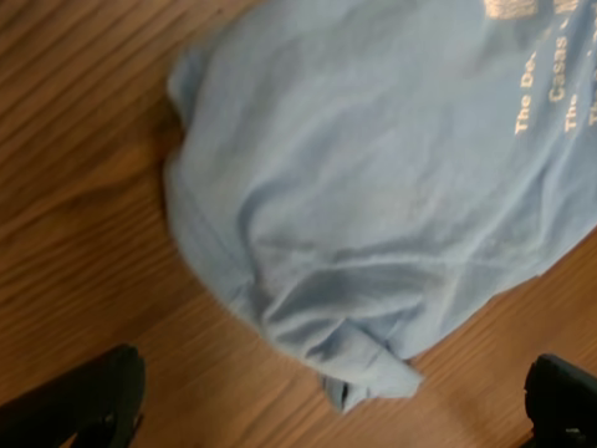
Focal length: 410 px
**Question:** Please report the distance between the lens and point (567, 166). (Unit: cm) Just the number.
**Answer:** 24.8

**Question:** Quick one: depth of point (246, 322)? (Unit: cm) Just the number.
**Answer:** 23.8

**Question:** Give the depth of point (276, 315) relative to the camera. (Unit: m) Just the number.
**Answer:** 0.240

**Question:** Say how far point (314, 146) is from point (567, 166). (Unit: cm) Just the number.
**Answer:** 17.2

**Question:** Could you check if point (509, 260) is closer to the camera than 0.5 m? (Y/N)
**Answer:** Y.

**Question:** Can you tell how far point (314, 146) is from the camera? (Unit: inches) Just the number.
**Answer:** 8.4

